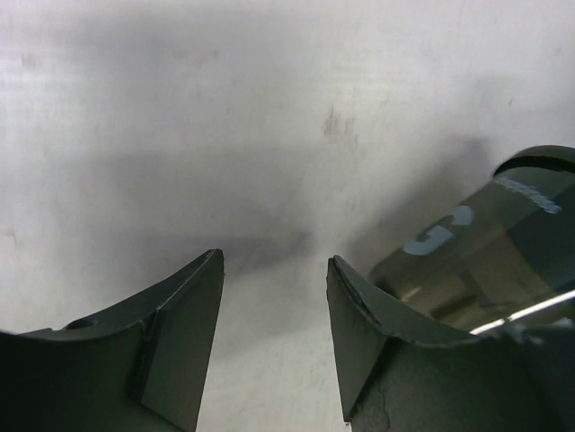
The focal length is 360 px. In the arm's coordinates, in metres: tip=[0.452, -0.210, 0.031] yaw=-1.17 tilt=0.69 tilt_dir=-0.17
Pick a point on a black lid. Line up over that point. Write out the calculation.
Black lid: at (542, 159)
Where the gripper would land: (256, 242)
Gap right in the image ≈ 0.106 m
Gap up in the image ≈ 0.042 m
Image right, in the arm's axes = (cos(yaw), sin(yaw)) = (cos(-1.17), sin(-1.17)) = (0.390, -0.921)
Image up, in the arm's axes = (-sin(yaw), cos(yaw)) = (0.921, 0.390)
Move = gap right · image right + gap up · image up = 0.106 · (0.390, -0.921) + 0.042 · (0.921, 0.390) = (0.080, -0.081) m
Goal = tip + move = (0.452, -0.210) + (0.080, -0.081) = (0.532, -0.291) m
Distance to move = √(0.080² + (-0.081)²) = 0.114 m
Lined up before the move (within 0.02 m)? 0.114 ≥ 0.02, so no
